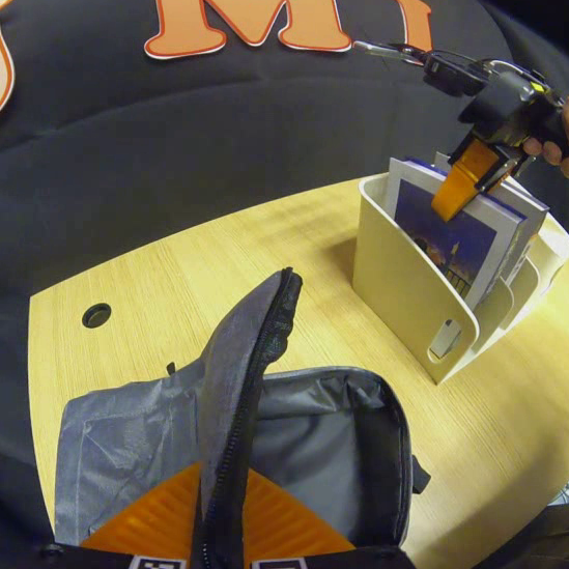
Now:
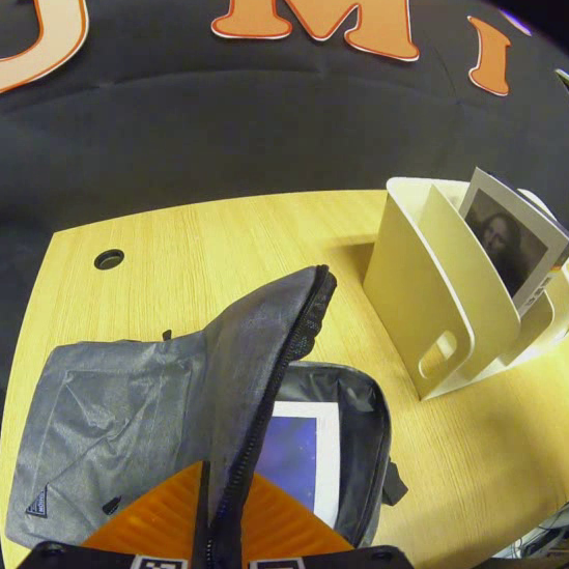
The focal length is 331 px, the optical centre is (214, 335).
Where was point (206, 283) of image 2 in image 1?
[201, 317]
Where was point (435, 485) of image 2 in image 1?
[473, 460]
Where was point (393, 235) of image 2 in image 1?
[372, 232]
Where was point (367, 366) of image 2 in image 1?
[377, 364]
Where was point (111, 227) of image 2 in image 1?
[87, 280]
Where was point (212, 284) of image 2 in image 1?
[207, 316]
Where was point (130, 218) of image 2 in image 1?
[103, 267]
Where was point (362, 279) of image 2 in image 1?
[350, 280]
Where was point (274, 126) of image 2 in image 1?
[224, 146]
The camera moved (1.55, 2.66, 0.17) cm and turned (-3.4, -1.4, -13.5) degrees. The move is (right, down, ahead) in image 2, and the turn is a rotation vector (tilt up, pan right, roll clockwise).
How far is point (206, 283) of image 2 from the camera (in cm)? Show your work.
Match in image 1: (201, 317)
Lens distortion: too large to triangulate
Estimated depth ≈ 49.3 cm
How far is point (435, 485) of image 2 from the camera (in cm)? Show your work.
Match in image 1: (473, 460)
Lens distortion: too large to triangulate
Estimated depth ≈ 27.7 cm
